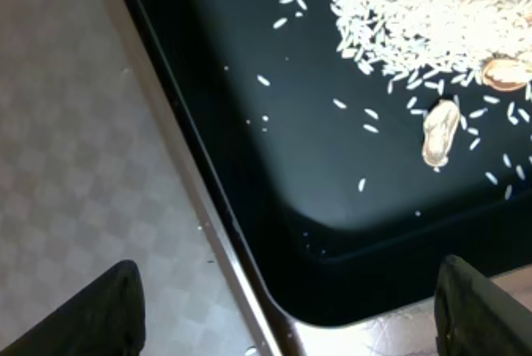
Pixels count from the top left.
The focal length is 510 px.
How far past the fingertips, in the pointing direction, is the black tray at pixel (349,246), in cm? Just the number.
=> 11.5
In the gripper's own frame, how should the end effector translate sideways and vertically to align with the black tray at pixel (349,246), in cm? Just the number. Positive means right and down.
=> [3.1, 7.8]
